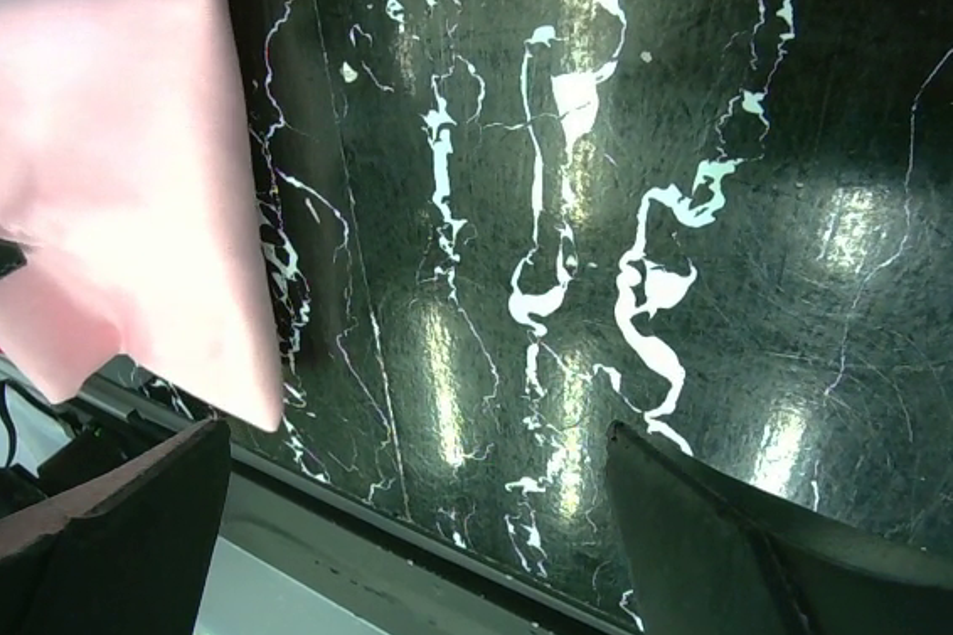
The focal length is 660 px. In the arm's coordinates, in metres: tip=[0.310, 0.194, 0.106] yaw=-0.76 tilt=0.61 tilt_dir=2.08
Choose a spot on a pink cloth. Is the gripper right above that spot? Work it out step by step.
Pink cloth: at (61, 117)
Where the gripper would land: (582, 248)
Gap right in the picture ≈ -0.196 m
Gap up in the picture ≈ 0.019 m
Picture right, in the arm's axes = (cos(yaw), sin(yaw)) = (cos(-0.76), sin(-0.76)) = (0.725, -0.689)
Picture up, in the arm's axes = (-sin(yaw), cos(yaw)) = (0.689, 0.725)
Move = gap right × picture right + gap up × picture up = -0.196 × (0.725, -0.689) + 0.019 × (0.689, 0.725) = (-0.129, 0.149) m
Goal = tip + move = (0.310, 0.194) + (-0.129, 0.149) = (0.181, 0.343) m
Distance to move = √((-0.129)² + 0.149²) = 0.197 m
Lined up (within 0.02 m)? 0.197 ≥ 0.02, so no
